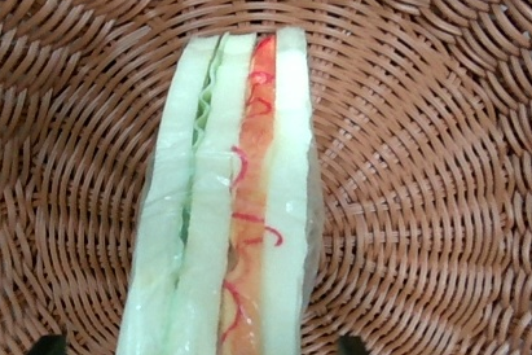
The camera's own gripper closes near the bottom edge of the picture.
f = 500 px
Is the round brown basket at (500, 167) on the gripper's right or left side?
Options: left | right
right
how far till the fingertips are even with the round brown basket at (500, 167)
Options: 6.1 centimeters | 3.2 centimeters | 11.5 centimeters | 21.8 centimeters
6.1 centimeters
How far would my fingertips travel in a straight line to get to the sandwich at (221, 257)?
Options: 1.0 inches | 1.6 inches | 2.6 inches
1.6 inches
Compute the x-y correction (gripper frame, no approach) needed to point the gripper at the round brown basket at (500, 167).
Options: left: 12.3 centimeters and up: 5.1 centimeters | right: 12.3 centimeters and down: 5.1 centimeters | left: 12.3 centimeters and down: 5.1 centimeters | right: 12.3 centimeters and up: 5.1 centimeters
right: 12.3 centimeters and up: 5.1 centimeters
